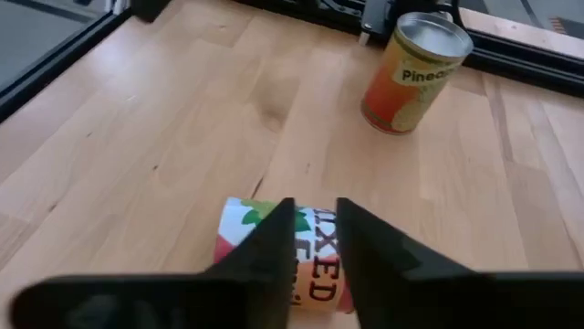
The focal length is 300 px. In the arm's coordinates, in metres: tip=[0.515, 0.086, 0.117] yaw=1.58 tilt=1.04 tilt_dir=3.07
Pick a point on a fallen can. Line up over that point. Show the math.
Fallen can: pixel (322, 260)
Where the gripper would land: (283, 301)
Gap right in the image ≈ 0.014 m
Gap up in the image ≈ 0.007 m
Image right, in the arm's axes = (cos(yaw), sin(yaw)) = (cos(1.58), sin(1.58)) = (-0.009, 1.000)
Image up, in the arm's axes = (-sin(yaw), cos(yaw)) = (-1.000, -0.009)
Move = gap right × image right + gap up × image up = 0.014 × (-0.009, 1.000) + 0.007 × (-1.000, -0.009) = (-0.007, 0.014) m
Goal = tip + move = (0.515, 0.086) + (-0.007, 0.014) = (0.508, 0.100) m
Length of the move = √((-0.007)² + 0.014²) = 0.016 m
Lined up to begin with (within 0.02 m)? 0.016 < 0.02, so yes
